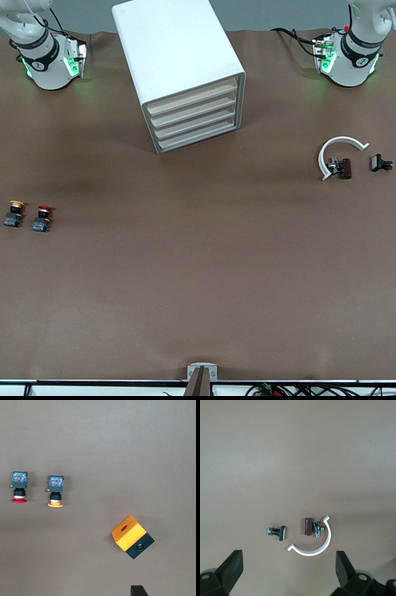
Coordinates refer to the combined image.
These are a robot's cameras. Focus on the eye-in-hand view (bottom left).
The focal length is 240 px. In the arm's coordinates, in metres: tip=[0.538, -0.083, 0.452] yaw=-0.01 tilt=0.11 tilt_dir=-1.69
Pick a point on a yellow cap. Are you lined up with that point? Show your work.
Yellow cap: pixel (56, 491)
Where the gripper would land: (73, 488)
Error right in the picture ≈ -0.042 m
Error up in the picture ≈ -0.003 m
Picture right, in the arm's axes = (cos(yaw), sin(yaw)) = (cos(-0.01), sin(-0.01)) = (1.000, -0.010)
Picture up, in the arm's axes = (-sin(yaw), cos(yaw)) = (0.010, 1.000)
Move = error right × picture right + error up × picture up = -0.042 × (1.000, -0.010) + (-0.003) × (0.010, 1.000) = (-0.042, -0.003) m
New position = tip + move = (0.538, -0.083) + (-0.042, -0.003) = (0.496, -0.086) m
Distance to move = √((-0.042)² + (-0.003)²) = 0.042 m
Lined up (within 0.02 m)? 0.042 ≥ 0.02, so no
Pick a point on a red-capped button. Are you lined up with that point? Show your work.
Red-capped button: pixel (19, 486)
Where the gripper would land: (73, 488)
Error right in the picture ≈ -0.132 m
Error up in the picture ≈ 0.011 m
Picture right, in the arm's axes = (cos(yaw), sin(yaw)) = (cos(-0.01), sin(-0.01)) = (1.000, -0.010)
Picture up, in the arm's axes = (-sin(yaw), cos(yaw)) = (0.010, 1.000)
Move = error right × picture right + error up × picture up = -0.132 × (1.000, -0.010) + 0.011 × (0.010, 1.000) = (-0.132, 0.012) m
New position = tip + move = (0.538, -0.083) + (-0.132, 0.012) = (0.406, -0.071) m
Distance to move = √((-0.132)² + 0.012²) = 0.133 m
Lined up (within 0.02 m)? 0.133 ≥ 0.02, so no
